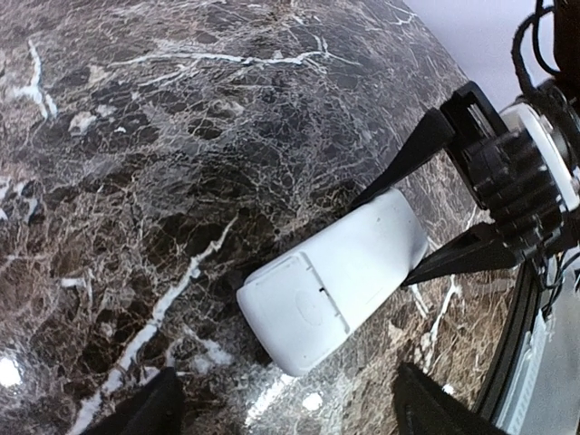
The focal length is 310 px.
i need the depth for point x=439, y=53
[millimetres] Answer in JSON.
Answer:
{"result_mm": 443}
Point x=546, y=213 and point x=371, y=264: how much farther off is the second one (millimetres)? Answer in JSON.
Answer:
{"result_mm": 52}
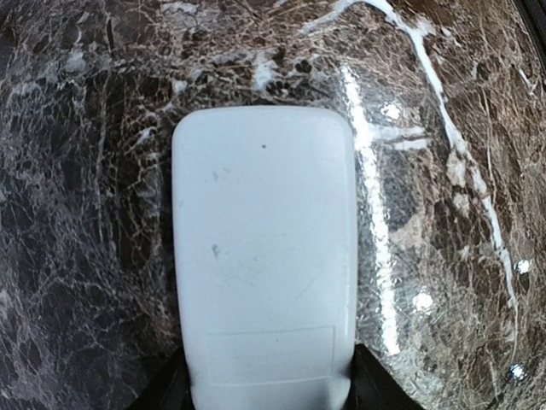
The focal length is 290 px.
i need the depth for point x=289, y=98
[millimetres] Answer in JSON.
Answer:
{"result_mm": 98}
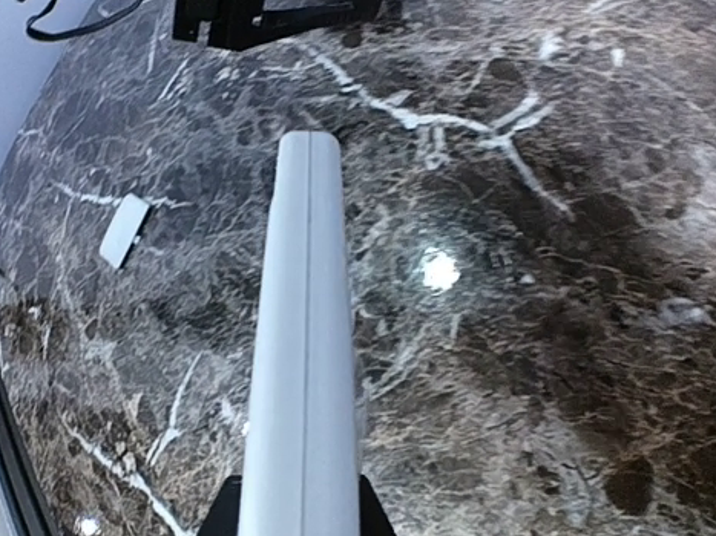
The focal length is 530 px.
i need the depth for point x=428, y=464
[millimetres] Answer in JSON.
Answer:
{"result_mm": 177}
